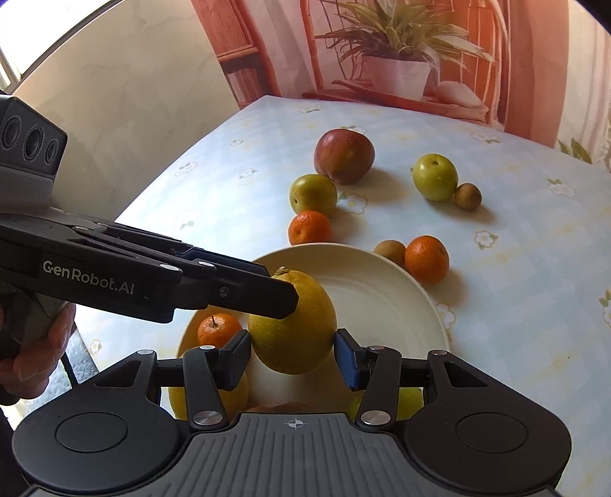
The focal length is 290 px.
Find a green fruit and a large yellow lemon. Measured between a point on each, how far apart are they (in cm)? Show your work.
Green fruit: at (435, 176), depth ~ 23.5 cm
Large yellow lemon: at (296, 344), depth ~ 13.7 cm
Offset in the image plane ~ 18.1 cm
Depth offset = 23.5 - 13.7 = 9.8 cm
Total distance = sqrt(offset in the image plane**2 + depth offset**2) = sqrt(18.1**2 + 9.8**2) = 20.6 cm
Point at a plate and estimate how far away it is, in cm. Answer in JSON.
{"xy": [380, 304], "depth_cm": 20.6}
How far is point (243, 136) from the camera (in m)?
0.465
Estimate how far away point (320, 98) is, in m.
0.600
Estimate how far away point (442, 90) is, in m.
0.394
